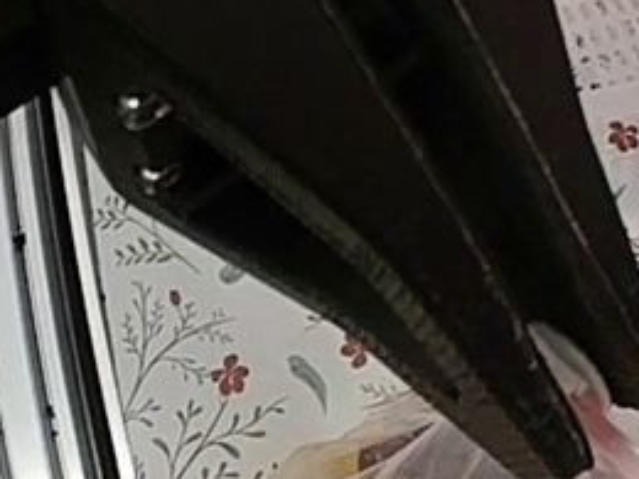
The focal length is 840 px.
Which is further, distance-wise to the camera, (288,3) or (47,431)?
(47,431)

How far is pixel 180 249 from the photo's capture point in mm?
417

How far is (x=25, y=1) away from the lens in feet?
0.267

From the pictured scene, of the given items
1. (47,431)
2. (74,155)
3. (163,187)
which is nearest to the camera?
(163,187)

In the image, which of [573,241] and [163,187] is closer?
[573,241]

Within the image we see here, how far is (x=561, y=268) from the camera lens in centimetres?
8.9

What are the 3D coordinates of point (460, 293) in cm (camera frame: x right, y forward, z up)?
(1.4, 8.2, -0.5)

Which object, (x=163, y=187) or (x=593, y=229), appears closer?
(x=593, y=229)

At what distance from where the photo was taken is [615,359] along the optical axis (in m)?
0.092

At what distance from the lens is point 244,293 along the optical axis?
406 millimetres

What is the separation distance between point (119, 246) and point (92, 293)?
28 millimetres

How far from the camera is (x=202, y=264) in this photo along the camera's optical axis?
413 millimetres

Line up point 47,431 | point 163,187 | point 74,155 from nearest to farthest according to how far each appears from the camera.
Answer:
point 163,187, point 47,431, point 74,155

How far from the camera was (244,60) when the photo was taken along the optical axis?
7.4 cm

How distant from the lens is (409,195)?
0.079 meters

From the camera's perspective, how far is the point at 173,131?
10.1 cm

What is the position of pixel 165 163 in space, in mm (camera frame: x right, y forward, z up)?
(-20, 107, 10)

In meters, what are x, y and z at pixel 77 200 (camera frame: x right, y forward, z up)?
(-0.130, 0.437, 0.021)

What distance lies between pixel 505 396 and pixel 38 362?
0.368 meters

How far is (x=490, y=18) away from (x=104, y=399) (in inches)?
14.07

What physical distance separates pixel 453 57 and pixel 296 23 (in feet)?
0.063

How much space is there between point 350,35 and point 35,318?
378 millimetres
